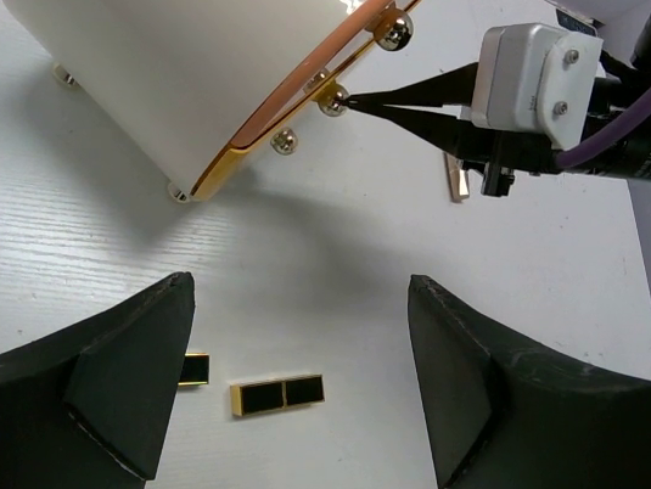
sensor-to-point at (203,378) distance (centimetres)	36
distance the point at (32,180) to the point at (168,263) (centimetres)	12
greater camera distance (the slim rose-gold stick at (460,181), the point at (214,412))	slim rose-gold stick at (460,181)
range to the point at (32,180) (centimetres)	35
camera depth of the point at (73,150) (centimetres)	37
